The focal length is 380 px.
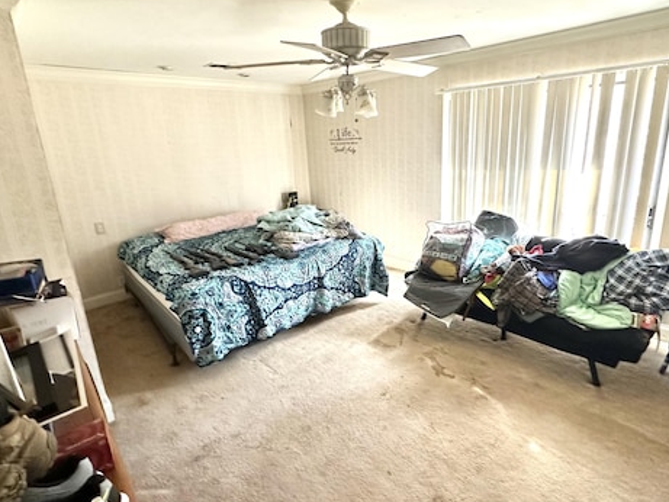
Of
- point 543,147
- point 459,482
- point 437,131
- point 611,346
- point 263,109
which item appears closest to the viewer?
point 459,482

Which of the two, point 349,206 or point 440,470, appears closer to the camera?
point 440,470

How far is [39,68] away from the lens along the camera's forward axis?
10.4 feet

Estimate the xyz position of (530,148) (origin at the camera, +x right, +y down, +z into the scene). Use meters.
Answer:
(1.63, -0.85, 3.01)

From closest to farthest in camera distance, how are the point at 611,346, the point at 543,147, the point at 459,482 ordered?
the point at 459,482, the point at 611,346, the point at 543,147

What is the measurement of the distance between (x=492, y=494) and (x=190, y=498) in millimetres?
1336

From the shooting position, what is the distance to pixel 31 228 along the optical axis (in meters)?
1.91

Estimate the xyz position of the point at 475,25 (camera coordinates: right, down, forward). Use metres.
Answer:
(0.94, -1.50, 2.41)

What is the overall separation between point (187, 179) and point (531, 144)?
11.3 feet

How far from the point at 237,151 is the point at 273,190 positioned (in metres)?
0.68

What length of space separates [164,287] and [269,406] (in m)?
1.16

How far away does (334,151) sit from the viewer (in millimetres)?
4699

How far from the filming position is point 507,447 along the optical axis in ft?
6.15

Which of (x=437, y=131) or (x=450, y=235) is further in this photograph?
(x=437, y=131)

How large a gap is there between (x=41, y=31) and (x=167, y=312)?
1882 millimetres

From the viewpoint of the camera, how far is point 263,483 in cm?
179

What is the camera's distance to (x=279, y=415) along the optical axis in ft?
7.21

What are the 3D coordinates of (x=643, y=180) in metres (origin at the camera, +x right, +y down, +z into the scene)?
(2.14, -0.49, 2.50)

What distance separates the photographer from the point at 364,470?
1812mm

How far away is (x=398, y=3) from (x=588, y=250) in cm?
193

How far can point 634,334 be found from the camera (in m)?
2.06

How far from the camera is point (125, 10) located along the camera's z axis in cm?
196
